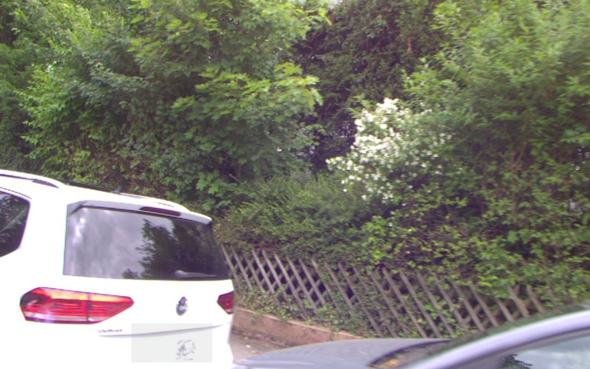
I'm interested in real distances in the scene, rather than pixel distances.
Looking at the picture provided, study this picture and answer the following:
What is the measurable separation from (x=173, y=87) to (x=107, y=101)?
133cm

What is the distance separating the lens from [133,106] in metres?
7.82

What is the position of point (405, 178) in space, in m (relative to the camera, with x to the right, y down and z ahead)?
(1.21, -0.06, 5.80)

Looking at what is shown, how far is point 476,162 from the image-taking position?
539 centimetres

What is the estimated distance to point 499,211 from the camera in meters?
5.59

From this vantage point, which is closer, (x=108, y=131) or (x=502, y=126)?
(x=502, y=126)

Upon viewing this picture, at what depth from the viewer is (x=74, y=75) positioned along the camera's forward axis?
834 centimetres

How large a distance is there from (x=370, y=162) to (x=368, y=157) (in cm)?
18

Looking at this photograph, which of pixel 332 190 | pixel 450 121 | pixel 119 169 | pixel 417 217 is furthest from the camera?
pixel 119 169

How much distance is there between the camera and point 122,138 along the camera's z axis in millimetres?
8803

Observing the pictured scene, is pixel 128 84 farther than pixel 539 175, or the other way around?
pixel 128 84

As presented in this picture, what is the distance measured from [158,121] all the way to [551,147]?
199 inches

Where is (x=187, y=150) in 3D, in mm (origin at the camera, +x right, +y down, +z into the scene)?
(-1487, -438, 7697)

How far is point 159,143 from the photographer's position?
8.27m

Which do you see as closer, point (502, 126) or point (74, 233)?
point (74, 233)

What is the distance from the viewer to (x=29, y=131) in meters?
10.1

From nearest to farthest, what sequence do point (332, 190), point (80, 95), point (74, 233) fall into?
point (74, 233) → point (332, 190) → point (80, 95)

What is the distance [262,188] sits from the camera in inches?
275

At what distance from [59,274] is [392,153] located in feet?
12.1

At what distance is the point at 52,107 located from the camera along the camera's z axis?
867cm

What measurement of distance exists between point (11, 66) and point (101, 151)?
4.24m

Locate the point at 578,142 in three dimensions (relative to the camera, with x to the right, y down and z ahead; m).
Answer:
(2.45, -0.35, 4.52)

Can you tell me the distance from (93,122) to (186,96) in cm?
205
